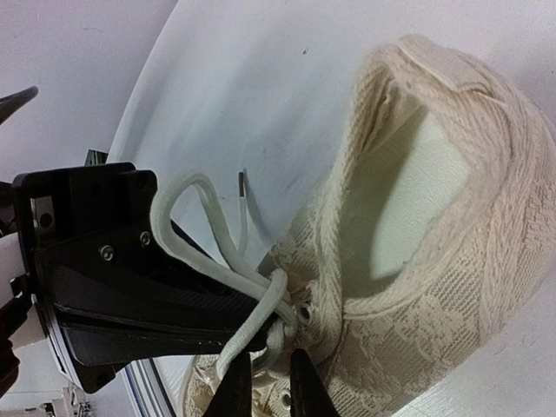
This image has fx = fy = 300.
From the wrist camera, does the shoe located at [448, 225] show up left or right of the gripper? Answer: right
